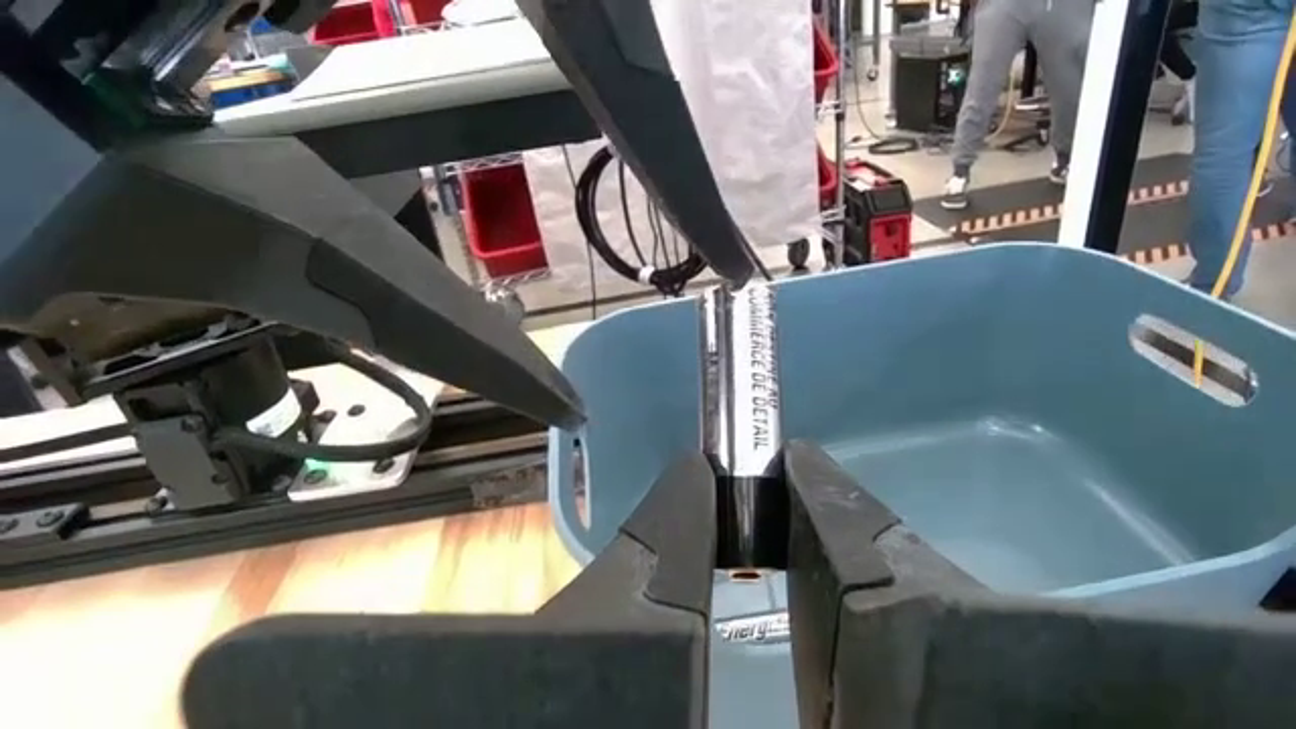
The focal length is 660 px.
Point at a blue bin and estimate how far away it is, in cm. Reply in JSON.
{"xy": [1096, 484], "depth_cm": 24.2}
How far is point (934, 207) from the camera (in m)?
3.014
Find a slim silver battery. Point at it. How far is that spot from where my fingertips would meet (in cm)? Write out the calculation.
Where the fingertips would meet: pixel (723, 480), depth ≈ 10.9 cm
Slim silver battery: pixel (740, 333), depth ≈ 11.4 cm
Ahead = object depth - fingertip depth = 11.4 - 10.9 = 0.5 cm
Right of the fingertips ≈ 0.3 cm
Down from the fingertips ≈ -2.5 cm
Total distance = sqrt(ahead^2 + right^2 + down^2) = sqrt(0.5^2 + 0.3^2 + (-2.5)^2) = 2.6 cm
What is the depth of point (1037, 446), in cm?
26.5
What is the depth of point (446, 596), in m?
0.247
